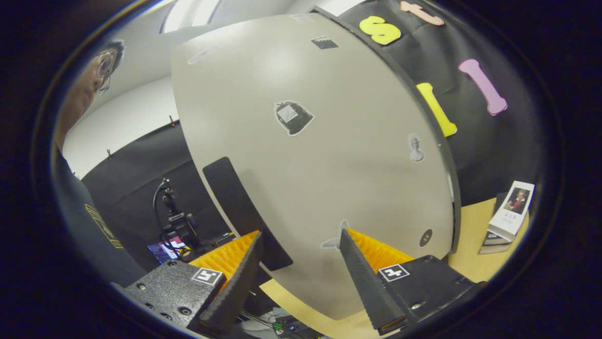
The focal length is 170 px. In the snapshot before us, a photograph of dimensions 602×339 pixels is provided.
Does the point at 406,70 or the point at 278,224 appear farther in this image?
the point at 406,70

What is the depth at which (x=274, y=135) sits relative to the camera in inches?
6.23

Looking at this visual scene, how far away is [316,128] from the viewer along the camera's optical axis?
0.164m

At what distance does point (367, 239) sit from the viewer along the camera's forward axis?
0.373 feet

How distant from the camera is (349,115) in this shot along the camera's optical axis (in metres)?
0.169

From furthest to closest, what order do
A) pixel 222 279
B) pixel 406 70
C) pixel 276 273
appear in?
1. pixel 406 70
2. pixel 276 273
3. pixel 222 279

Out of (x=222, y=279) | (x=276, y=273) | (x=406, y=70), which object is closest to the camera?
(x=222, y=279)

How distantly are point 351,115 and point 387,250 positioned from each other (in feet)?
0.503

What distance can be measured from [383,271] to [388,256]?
0.076 feet

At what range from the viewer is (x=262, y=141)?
6.16 inches

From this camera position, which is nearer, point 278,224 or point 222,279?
point 222,279

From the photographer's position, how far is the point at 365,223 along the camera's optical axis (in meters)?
0.165

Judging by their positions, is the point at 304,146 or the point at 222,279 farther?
the point at 304,146

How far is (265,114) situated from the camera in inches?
6.23

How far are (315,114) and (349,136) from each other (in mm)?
44

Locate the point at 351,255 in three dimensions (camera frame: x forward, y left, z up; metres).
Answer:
(0.105, -0.038, -0.073)

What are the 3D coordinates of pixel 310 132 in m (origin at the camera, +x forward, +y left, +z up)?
(0.163, -0.010, 0.043)

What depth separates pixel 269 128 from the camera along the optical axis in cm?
15.8

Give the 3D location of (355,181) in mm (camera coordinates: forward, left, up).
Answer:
(166, -57, -15)

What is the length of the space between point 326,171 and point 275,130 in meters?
0.068

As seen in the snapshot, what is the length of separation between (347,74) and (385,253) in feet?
0.717

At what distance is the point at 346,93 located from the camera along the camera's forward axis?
0.171 meters

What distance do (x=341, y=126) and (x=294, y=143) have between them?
0.182 feet
